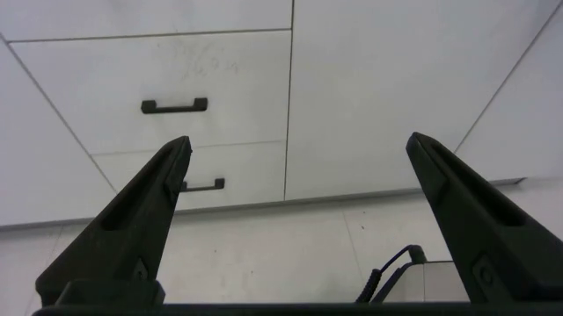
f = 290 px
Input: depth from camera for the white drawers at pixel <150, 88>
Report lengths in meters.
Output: 0.44 meters.
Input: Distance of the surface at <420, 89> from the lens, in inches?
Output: 20 inches.
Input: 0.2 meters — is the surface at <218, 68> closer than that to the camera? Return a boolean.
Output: False
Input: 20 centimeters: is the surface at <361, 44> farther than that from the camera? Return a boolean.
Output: True
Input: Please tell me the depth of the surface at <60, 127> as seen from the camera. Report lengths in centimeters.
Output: 48 centimeters.
